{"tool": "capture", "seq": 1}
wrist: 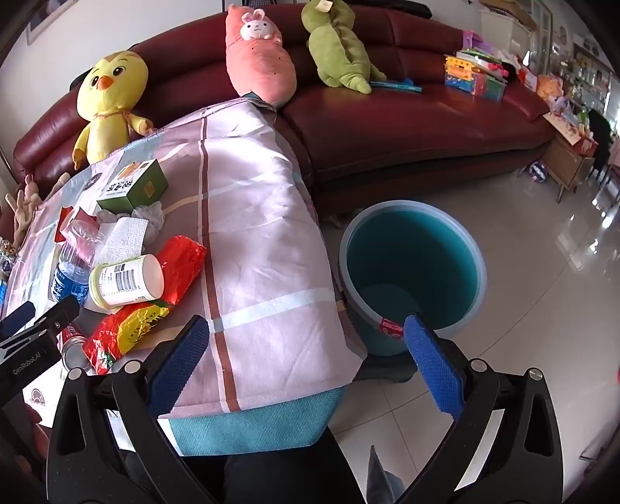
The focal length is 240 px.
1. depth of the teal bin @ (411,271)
The teal bin @ (411,271) sits about 48.0 cm away.
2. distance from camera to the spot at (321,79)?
Close to 76.7 cm.
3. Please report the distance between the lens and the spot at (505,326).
About 59.8 cm.
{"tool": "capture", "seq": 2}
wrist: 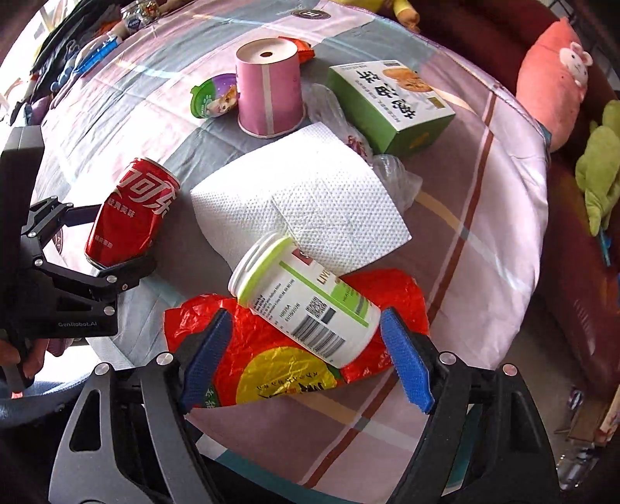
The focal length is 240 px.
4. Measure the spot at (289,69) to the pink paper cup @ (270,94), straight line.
Just about 2.7 cm.
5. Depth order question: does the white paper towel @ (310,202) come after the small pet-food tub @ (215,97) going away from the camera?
nope
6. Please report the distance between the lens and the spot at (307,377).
Around 14.8 cm.
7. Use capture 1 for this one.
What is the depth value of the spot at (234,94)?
Roughly 77.2 cm.
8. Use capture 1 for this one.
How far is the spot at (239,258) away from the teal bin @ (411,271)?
Estimated: 37.5 cm.
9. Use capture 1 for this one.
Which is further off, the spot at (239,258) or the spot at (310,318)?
The spot at (239,258) sits farther back.
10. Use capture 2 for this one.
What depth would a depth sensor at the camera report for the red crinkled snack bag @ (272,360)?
Roughly 14.5 cm from the viewpoint.
